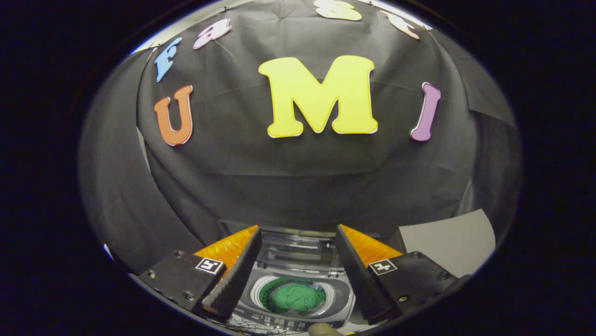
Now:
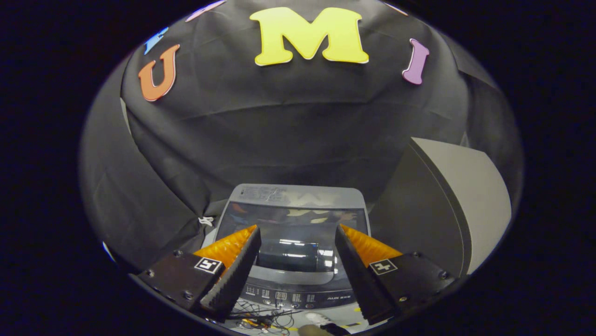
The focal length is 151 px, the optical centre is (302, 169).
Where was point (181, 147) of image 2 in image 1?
[198, 194]
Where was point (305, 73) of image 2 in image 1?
[315, 146]
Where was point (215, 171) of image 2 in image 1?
[229, 219]
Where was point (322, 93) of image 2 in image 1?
[331, 165]
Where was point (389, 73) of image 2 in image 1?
[397, 137]
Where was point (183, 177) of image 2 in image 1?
[197, 217]
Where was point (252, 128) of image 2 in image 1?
[265, 192]
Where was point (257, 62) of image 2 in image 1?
[269, 134]
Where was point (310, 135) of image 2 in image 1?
[319, 200]
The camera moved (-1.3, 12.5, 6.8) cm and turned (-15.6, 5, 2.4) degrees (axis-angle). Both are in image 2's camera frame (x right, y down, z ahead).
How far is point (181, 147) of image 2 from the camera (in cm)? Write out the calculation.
In image 1: (198, 194)
Lens distortion: too large to triangulate
Depth ≈ 54.4 cm
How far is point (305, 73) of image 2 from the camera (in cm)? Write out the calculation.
In image 1: (315, 146)
Lens distortion: too large to triangulate
Depth ≈ 37.2 cm
